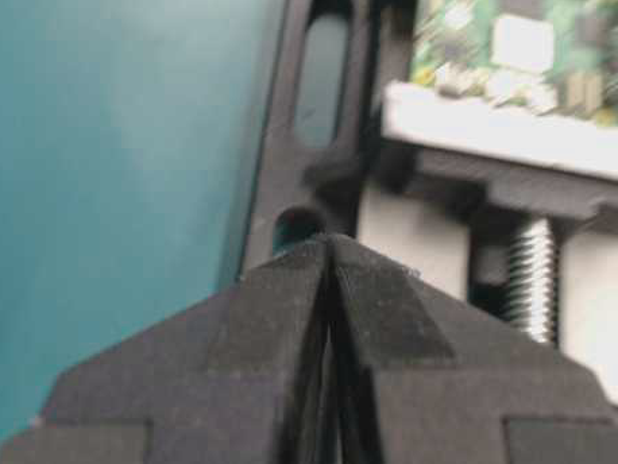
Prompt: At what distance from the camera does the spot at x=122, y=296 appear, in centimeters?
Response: The spot at x=122, y=296 sits about 27.5 centimeters away.

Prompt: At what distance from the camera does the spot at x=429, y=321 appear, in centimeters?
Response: The spot at x=429, y=321 sits about 10.0 centimeters away.

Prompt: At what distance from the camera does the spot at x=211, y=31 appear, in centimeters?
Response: The spot at x=211, y=31 sits about 32.3 centimeters away.

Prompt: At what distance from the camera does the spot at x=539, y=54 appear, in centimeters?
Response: The spot at x=539, y=54 sits about 27.2 centimeters away.

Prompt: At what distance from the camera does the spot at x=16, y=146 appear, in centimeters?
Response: The spot at x=16, y=146 sits about 28.9 centimeters away.

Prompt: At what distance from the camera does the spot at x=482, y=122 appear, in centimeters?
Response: The spot at x=482, y=122 sits about 25.8 centimeters away.

